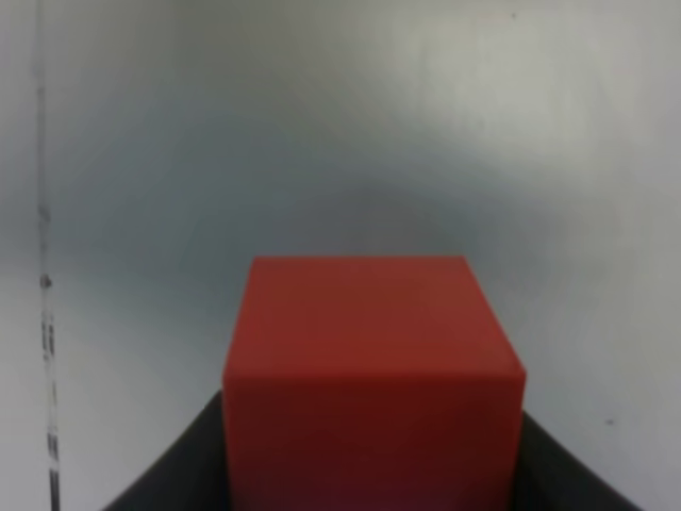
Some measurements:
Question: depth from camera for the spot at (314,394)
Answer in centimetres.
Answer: approximately 8.6 centimetres

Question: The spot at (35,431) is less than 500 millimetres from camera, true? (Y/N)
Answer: Y

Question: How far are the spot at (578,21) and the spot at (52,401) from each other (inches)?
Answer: approximately 6.9 inches

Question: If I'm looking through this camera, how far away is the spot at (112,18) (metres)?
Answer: approximately 0.152 metres

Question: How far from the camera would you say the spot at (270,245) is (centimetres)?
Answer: approximately 17.1 centimetres

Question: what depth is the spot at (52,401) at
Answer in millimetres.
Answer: approximately 192 millimetres

